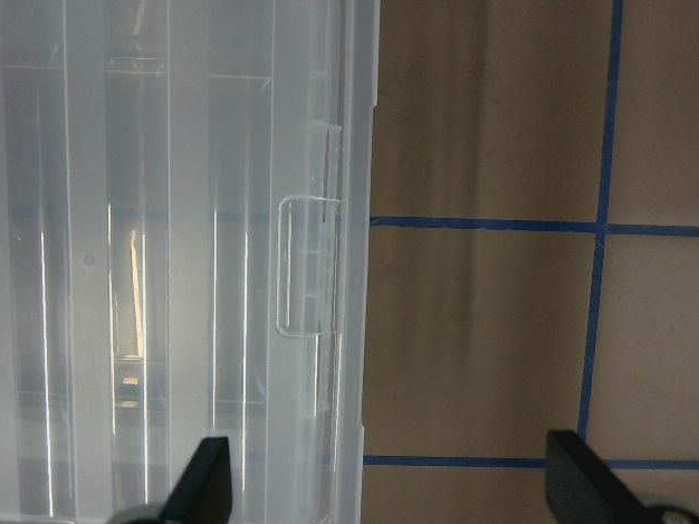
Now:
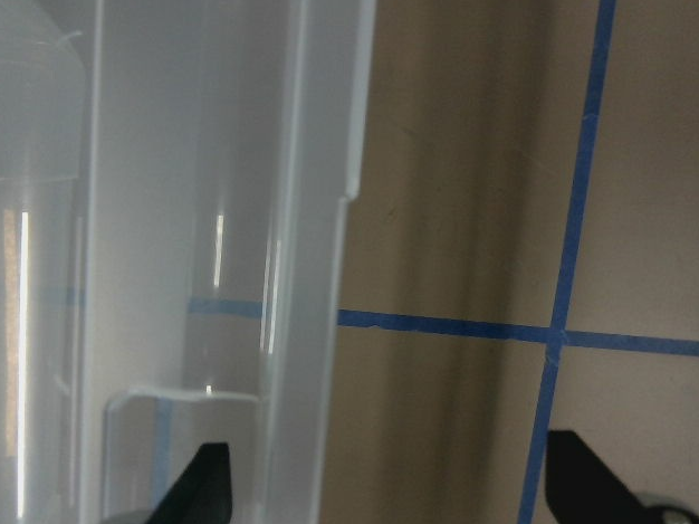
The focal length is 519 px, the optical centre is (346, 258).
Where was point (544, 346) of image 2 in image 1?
[593, 235]
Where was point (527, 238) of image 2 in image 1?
[577, 164]
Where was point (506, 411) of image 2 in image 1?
[571, 281]
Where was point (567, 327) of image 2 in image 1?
[608, 221]
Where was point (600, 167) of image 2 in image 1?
[621, 114]
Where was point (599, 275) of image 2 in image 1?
[626, 185]
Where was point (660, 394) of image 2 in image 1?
[675, 264]
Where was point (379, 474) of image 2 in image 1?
[489, 327]
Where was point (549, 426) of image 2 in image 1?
[601, 290]
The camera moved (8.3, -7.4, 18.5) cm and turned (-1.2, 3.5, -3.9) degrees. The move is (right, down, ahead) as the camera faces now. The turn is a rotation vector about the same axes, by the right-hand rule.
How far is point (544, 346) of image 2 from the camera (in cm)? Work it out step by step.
In image 1: (593, 235)
Lens distortion: small
Corrected for the turn = (593, 235) rotated by (1.2, -3.5, 3.9) degrees = (557, 240)
Parallax in y = 240 - 346 = -106 px
Pixels from centre = 240 - 258 = -18 px
Depth = (focal length * move down - pixels from centre * move ahead) / parallax = (519 * (-7.4) - (-18) * 18.5) / (-106) = (-3840.6 - (-333)) / (-106) = -3507.6 / (-106) = 33.1 cm
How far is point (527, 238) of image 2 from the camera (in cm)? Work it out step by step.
In image 1: (577, 164)
Lens distortion: small
Corrected for the turn = (577, 164) rotated by (1.2, -3.5, 3.9) degrees = (547, 170)
Parallax in y = 170 - 238 = -68 px
Pixels from centre = 170 - 258 = -88 px
Depth = (focal length * move down - pixels from centre * move ahead) / parallax = (519 * (-7.4) - (-88) * 18.5) / (-68) = (-3840.6 - (-1628)) / (-68) = -2212.6 / (-68) = 32.5 cm
